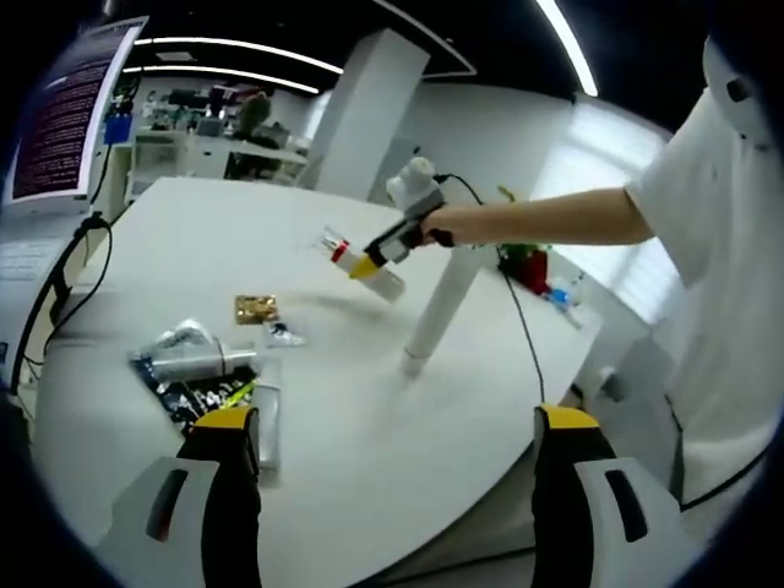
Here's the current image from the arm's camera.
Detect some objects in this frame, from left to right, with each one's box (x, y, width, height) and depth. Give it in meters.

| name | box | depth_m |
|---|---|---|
| clear plastic bottle | [151, 339, 106, 43] | 0.186 |
| computer monitor | [196, 116, 28, 21] | 2.410 |
| small silver packet | [262, 320, 45, 28] | 0.321 |
| clear plastic bottle | [314, 227, 91, 76] | 0.399 |
| white cardboard tube | [402, 247, 77, 129] | 0.290 |

